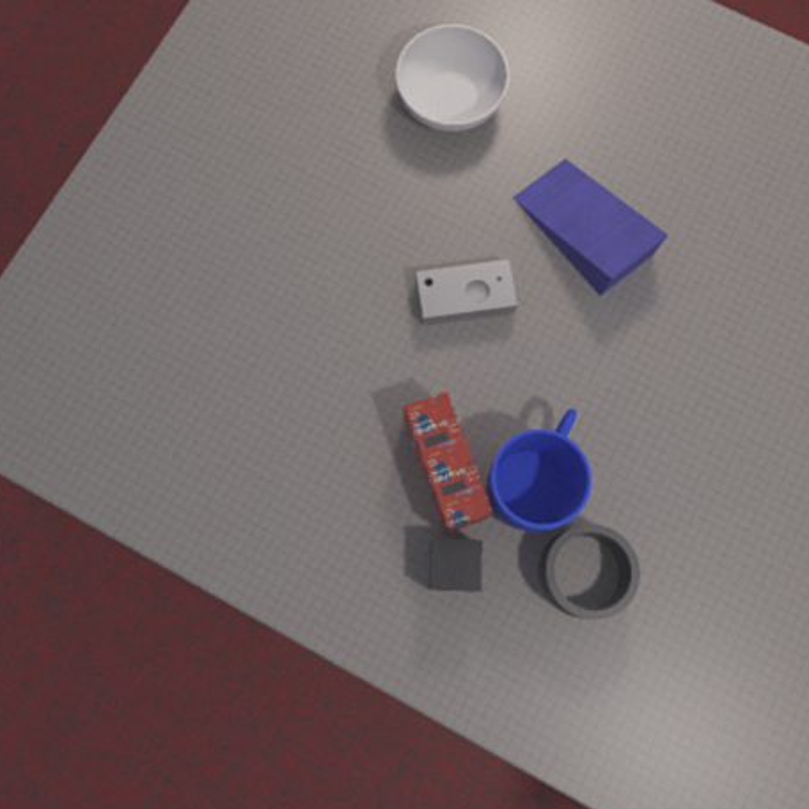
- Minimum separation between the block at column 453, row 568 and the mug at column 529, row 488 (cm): 3 centimetres
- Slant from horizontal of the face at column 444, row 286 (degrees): 0°
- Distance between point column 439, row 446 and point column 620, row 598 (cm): 23 centimetres
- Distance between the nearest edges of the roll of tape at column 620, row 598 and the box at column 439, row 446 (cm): 7 centimetres
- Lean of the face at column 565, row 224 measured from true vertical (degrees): 71°
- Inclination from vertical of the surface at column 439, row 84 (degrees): 88°
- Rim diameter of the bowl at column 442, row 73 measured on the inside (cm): 12 centimetres
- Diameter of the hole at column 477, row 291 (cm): 3 centimetres
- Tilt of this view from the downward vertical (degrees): 14°
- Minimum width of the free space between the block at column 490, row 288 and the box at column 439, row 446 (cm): 9 centimetres
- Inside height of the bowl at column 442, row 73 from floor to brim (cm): 4 centimetres
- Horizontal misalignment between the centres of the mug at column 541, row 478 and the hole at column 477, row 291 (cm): 22 centimetres
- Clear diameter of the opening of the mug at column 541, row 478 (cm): 9 centimetres
